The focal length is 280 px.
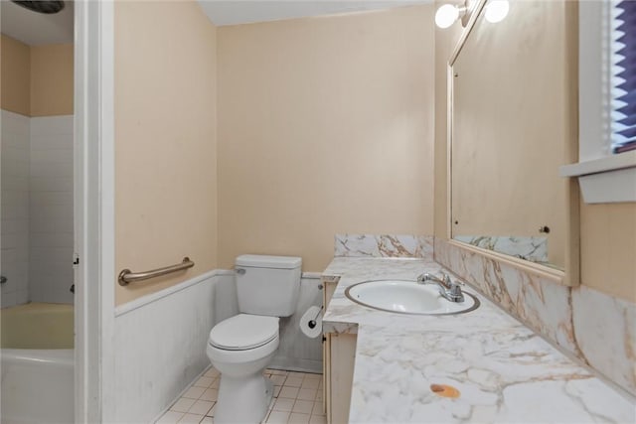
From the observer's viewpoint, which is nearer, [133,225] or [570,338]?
[570,338]

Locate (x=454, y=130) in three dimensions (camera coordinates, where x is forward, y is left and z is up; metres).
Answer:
(1.43, -0.71, 0.42)

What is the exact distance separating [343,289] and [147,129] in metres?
1.22

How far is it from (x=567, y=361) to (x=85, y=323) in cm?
152

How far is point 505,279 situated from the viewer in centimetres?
84

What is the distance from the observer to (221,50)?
1.99 metres

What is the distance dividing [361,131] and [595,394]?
1614 mm

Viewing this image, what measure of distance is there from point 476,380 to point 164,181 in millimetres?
1570

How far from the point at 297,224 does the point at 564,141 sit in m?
1.48

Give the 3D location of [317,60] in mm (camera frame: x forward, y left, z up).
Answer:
(1879, 3, 1028)

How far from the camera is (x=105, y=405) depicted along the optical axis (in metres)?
1.12

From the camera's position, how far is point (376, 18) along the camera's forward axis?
5.94 ft

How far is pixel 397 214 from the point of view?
1.80m

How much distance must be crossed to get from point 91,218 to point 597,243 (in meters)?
1.54

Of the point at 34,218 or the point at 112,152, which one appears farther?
the point at 34,218

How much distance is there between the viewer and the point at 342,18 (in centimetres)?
185

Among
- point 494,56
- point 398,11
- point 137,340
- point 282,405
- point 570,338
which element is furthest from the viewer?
point 398,11

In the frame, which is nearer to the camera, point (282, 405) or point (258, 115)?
point (282, 405)

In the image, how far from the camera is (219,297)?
199cm

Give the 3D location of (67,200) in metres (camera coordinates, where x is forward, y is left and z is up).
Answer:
(1.97, 1.78, 0.08)

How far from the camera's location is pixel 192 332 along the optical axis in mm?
1709

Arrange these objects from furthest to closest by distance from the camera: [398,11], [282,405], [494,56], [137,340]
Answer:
[398,11], [282,405], [137,340], [494,56]

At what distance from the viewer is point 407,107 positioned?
1779 mm
